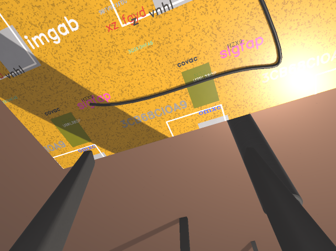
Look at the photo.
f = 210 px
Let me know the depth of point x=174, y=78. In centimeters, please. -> 34.9
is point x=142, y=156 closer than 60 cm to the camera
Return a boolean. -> False
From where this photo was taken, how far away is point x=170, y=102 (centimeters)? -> 37.4
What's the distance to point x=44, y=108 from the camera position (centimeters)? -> 38.3
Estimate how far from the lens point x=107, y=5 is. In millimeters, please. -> 293
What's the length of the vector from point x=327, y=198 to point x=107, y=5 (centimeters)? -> 198.9
